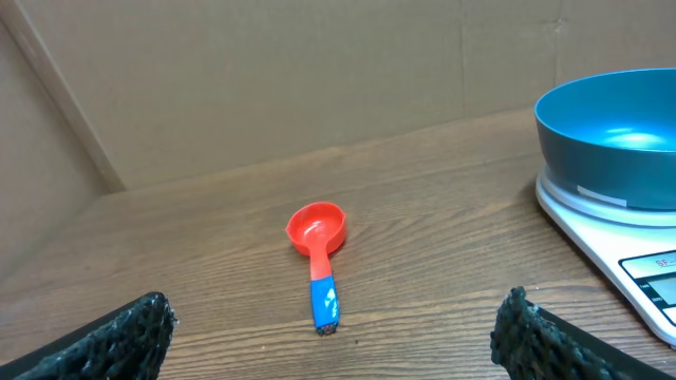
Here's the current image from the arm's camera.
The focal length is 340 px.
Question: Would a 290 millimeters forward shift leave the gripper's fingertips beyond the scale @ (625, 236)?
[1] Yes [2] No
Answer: [1] Yes

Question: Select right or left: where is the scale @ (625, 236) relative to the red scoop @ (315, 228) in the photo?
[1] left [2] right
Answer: [2] right

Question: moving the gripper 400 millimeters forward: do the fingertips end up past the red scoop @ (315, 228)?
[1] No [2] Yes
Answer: [2] Yes

